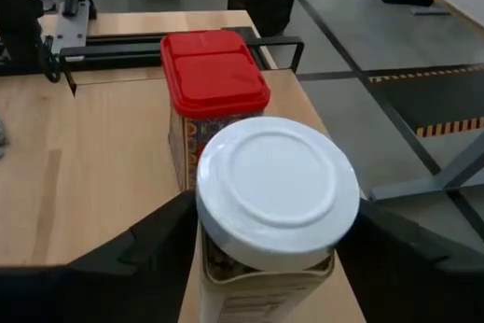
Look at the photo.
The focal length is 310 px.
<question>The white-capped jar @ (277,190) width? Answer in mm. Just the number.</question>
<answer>44</answer>
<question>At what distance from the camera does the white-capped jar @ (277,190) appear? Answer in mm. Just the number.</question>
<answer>81</answer>
